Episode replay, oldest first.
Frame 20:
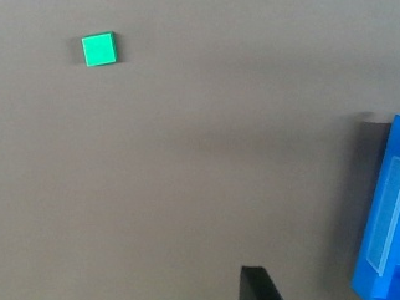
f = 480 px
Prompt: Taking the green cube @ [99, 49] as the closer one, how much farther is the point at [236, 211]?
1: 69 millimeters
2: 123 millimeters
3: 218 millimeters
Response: 2: 123 millimeters

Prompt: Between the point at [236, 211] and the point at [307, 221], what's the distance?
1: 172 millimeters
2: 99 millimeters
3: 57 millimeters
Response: 2: 99 millimeters

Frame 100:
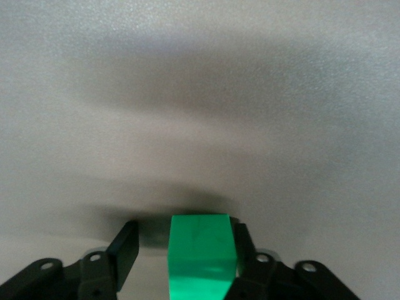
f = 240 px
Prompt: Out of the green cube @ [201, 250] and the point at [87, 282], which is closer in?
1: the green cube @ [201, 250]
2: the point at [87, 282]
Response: 2: the point at [87, 282]

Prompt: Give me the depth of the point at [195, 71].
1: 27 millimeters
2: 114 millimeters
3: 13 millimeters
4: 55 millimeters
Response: 2: 114 millimeters

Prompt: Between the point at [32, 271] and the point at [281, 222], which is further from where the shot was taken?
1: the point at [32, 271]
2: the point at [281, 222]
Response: 2: the point at [281, 222]

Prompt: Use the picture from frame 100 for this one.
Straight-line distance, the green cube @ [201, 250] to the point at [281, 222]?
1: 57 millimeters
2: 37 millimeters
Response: 1: 57 millimeters

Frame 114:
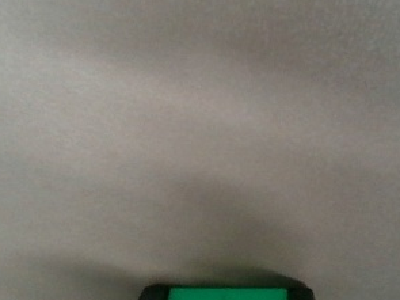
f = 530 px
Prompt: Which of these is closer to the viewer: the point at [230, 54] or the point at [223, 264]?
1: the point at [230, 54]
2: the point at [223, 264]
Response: 1: the point at [230, 54]

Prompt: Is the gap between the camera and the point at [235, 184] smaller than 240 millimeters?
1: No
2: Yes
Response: 2: Yes

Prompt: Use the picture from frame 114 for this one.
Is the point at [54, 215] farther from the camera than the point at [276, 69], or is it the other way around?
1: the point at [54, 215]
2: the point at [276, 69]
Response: 1: the point at [54, 215]

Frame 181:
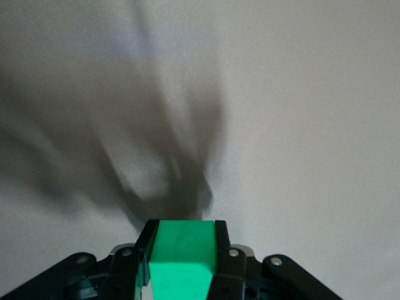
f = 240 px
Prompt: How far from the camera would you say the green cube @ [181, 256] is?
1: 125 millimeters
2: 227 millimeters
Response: 1: 125 millimeters

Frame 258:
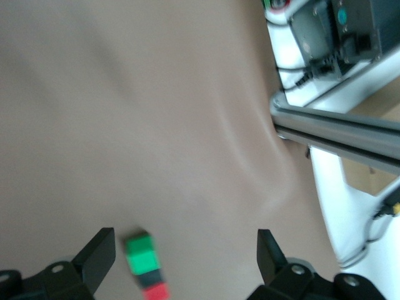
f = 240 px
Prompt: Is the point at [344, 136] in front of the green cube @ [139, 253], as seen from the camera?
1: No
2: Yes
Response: 2: Yes

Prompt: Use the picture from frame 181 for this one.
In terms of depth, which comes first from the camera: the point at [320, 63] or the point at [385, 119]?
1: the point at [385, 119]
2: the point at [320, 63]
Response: 2: the point at [320, 63]

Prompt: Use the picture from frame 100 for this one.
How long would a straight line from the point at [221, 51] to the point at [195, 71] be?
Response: 15 millimeters

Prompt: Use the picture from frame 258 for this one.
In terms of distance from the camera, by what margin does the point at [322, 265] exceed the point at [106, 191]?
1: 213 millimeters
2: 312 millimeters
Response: 1: 213 millimeters

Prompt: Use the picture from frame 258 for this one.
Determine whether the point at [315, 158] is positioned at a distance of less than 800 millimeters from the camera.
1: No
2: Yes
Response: 2: Yes

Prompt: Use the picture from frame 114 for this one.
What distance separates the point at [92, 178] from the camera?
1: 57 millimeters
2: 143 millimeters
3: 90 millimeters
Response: 2: 143 millimeters

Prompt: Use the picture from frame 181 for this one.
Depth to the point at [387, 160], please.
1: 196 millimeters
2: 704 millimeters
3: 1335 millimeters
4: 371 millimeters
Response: 1: 196 millimeters

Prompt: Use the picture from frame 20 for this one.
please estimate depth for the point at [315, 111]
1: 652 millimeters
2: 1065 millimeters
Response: 1: 652 millimeters

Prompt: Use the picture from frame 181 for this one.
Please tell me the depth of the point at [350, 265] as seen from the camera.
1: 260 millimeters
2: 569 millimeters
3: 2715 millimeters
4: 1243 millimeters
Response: 1: 260 millimeters

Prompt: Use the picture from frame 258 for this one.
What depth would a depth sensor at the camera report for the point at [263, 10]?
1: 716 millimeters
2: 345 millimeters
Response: 2: 345 millimeters

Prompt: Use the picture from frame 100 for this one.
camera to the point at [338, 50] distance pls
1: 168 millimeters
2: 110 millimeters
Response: 2: 110 millimeters

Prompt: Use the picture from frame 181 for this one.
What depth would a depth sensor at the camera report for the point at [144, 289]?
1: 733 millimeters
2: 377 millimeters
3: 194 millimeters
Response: 3: 194 millimeters

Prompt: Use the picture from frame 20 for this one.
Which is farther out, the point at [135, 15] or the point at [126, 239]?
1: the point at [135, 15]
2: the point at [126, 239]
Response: 2: the point at [126, 239]

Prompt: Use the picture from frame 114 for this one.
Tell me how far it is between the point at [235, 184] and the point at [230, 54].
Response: 35 millimeters

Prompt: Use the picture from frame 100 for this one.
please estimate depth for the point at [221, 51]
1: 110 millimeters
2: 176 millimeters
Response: 1: 110 millimeters

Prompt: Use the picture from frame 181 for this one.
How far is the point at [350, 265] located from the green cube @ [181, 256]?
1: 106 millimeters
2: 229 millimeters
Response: 2: 229 millimeters

